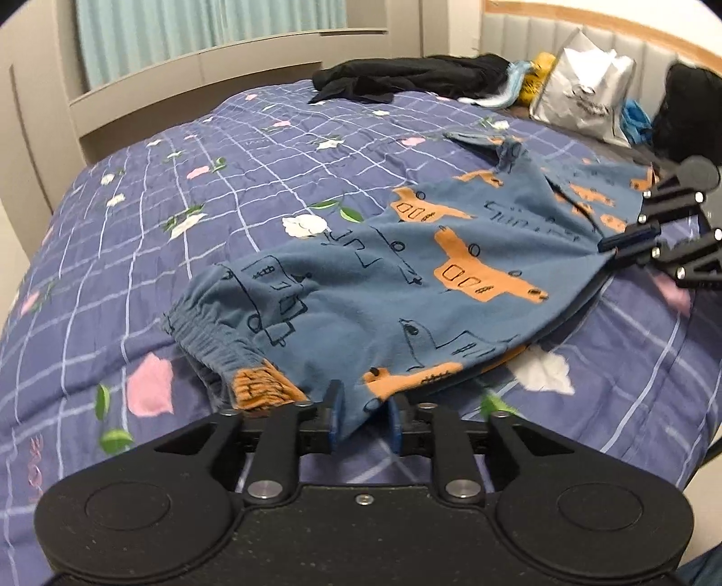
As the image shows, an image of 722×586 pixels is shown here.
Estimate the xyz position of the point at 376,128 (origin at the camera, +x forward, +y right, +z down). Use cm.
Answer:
(53.5, 1.9, -32.4)

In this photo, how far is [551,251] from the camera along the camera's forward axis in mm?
242

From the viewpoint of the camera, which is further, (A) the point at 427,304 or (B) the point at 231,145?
(B) the point at 231,145

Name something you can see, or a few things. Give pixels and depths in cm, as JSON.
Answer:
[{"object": "silver bag", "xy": [587, 90], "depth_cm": 63.2}, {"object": "pants", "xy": [406, 289], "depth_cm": 23.0}]

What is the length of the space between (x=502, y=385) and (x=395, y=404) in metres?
0.090

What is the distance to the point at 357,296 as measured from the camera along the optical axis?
0.217 meters

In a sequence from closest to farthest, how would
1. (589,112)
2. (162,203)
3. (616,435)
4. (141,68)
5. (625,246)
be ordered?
(616,435) < (625,246) < (162,203) < (589,112) < (141,68)

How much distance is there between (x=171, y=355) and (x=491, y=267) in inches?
9.39

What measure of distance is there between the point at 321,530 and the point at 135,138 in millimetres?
1955

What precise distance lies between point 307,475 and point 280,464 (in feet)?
0.281

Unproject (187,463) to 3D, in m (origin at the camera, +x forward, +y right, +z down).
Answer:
(0.062, -0.039, 0.034)

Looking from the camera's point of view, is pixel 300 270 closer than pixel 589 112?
Yes

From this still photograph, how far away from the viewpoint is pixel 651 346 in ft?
0.590

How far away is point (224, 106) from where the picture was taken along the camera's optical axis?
0.972 metres

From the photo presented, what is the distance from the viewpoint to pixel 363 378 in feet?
0.529

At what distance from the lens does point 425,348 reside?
183mm

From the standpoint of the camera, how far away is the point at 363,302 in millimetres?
212

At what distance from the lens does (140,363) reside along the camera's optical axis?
7.76 inches
